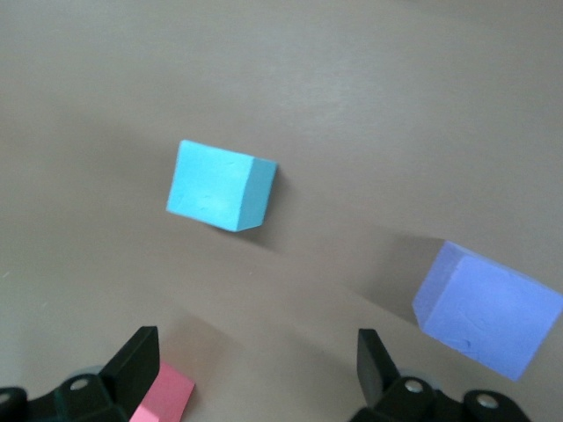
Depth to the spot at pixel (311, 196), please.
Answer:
0.301 meters
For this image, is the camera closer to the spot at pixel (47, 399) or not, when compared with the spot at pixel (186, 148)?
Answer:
Yes
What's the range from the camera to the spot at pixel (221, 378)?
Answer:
0.335 meters
